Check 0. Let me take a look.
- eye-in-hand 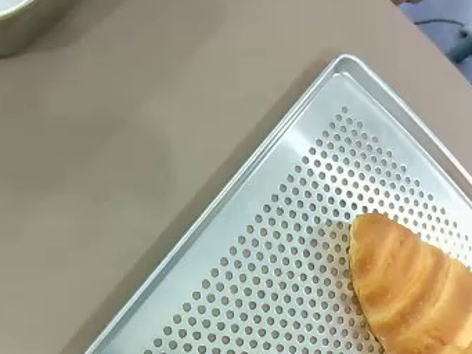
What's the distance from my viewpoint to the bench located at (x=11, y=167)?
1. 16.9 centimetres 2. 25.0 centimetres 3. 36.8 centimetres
2
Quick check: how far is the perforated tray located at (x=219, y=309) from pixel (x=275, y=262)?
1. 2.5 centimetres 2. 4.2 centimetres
2
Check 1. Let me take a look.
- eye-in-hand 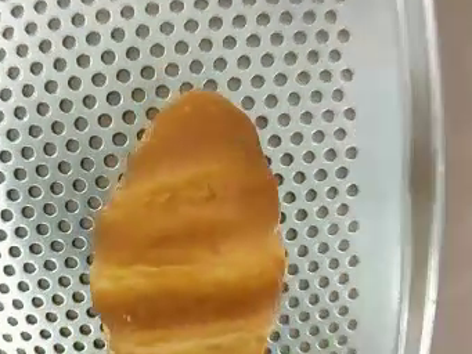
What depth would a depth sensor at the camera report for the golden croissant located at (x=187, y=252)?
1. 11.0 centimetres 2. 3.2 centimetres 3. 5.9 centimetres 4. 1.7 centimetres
1
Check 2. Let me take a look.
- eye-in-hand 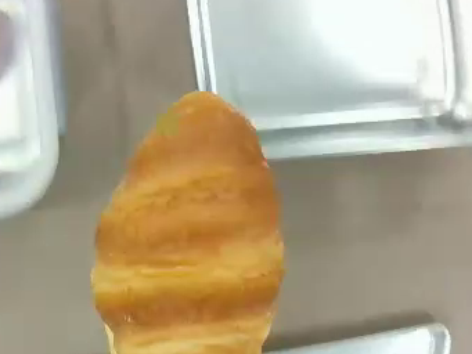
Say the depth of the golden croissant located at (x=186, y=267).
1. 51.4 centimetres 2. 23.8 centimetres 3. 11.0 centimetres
3
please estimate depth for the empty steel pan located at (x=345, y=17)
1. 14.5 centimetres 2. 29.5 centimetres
2
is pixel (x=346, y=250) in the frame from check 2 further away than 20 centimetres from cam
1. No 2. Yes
2
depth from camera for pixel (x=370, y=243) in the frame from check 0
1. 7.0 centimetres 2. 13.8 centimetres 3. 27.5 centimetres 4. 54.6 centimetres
3
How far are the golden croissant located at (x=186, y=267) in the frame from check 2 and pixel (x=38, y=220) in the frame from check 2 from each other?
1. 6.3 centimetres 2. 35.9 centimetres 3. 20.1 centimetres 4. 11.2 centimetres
3
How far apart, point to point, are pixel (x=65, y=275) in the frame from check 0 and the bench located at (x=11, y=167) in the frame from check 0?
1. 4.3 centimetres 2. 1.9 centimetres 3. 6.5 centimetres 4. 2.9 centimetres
3
